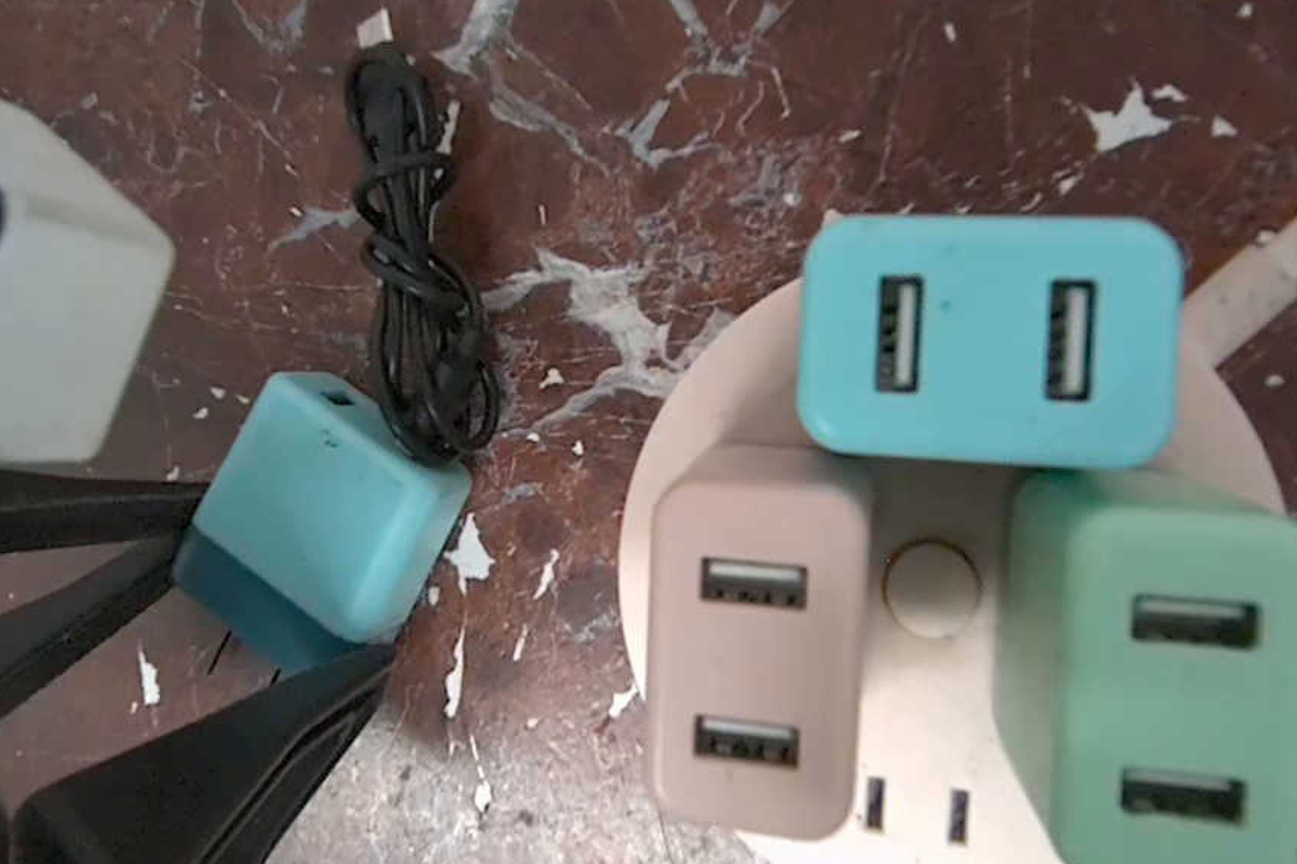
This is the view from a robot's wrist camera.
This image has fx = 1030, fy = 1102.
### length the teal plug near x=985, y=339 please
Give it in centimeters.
about 4.0 centimetres

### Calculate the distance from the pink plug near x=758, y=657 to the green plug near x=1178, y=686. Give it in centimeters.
about 4.6 centimetres

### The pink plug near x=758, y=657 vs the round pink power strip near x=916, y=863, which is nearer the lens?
the pink plug

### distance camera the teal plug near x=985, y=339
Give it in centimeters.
about 11.5 centimetres

